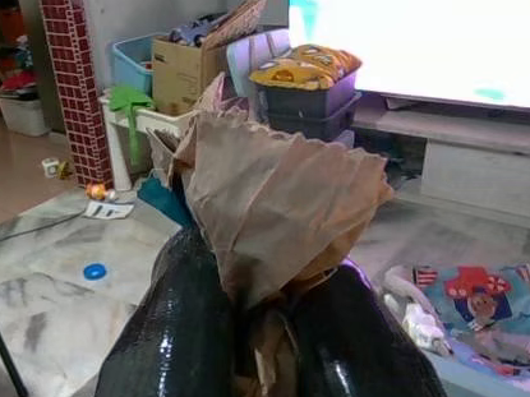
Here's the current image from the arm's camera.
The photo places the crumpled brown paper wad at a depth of 0.068 meters.
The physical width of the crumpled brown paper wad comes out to 0.023 meters.
